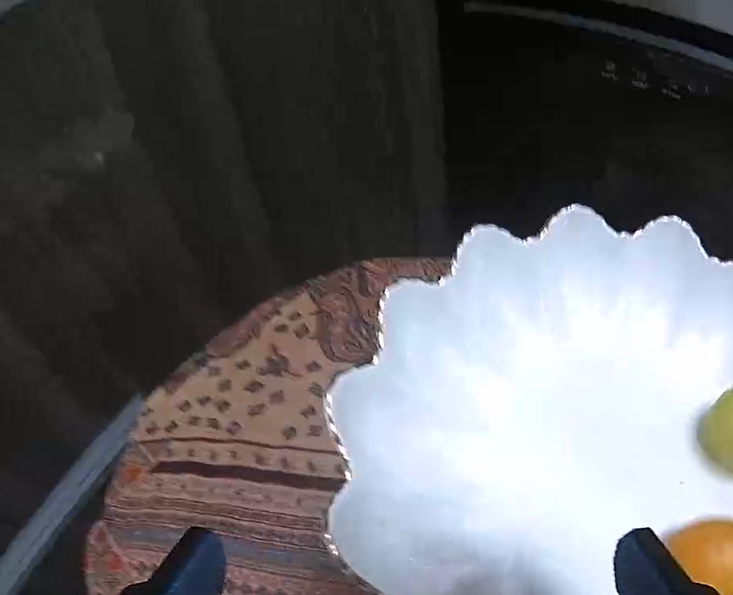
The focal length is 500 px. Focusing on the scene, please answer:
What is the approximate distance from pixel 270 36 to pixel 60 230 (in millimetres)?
216

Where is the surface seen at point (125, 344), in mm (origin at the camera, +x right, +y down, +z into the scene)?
(-190, 29, 358)

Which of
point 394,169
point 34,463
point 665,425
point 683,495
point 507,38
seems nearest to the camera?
point 683,495

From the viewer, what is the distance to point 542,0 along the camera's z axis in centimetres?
36.1

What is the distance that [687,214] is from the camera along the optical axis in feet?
1.292

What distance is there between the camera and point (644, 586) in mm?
77

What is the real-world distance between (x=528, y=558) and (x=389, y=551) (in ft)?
0.241

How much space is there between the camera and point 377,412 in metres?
0.221

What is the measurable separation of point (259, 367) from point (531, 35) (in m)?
0.363

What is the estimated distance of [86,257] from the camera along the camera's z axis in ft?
1.010

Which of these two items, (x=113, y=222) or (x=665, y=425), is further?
(x=113, y=222)

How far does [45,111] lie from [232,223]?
19.3 centimetres

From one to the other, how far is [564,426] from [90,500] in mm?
379

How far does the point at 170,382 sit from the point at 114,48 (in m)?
0.232

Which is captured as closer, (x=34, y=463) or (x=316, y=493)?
(x=316, y=493)

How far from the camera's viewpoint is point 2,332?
26.7 cm

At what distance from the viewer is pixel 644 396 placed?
0.246 metres

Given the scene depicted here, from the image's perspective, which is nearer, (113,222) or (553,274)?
(553,274)

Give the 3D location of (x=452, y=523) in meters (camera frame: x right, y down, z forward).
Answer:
(0.039, 0.104, 0.210)

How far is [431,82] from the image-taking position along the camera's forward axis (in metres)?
0.493

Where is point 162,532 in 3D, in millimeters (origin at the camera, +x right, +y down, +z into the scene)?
(-120, 126, 242)

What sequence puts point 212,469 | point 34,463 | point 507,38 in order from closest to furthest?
point 212,469 → point 34,463 → point 507,38

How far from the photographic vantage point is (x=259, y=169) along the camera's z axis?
0.412m
